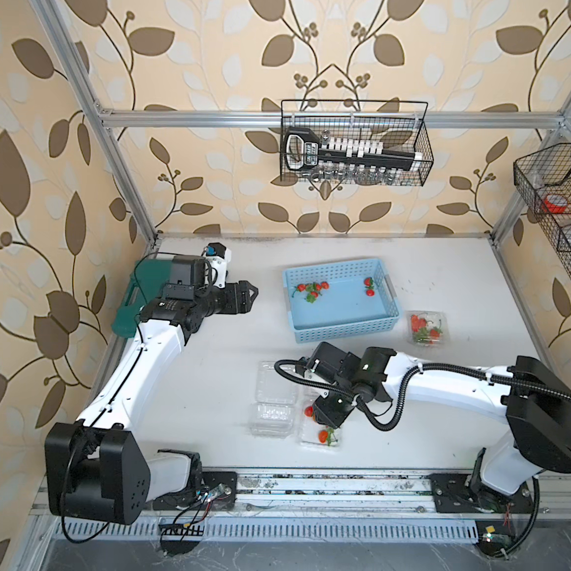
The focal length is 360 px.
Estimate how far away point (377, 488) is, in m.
0.76
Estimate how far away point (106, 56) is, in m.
0.85
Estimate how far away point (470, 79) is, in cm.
87.8
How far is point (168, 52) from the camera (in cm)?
83.8
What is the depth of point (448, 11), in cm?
77.2
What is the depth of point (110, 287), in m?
1.02
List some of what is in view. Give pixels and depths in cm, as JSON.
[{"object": "red tape roll", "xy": [555, 204], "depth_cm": 82.8}, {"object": "black white tool set", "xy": [329, 160], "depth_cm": 88.0}]
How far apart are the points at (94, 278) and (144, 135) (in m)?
0.41
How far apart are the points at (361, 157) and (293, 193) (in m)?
0.34
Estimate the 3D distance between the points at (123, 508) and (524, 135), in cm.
118.7
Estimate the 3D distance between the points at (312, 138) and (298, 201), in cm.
35.0
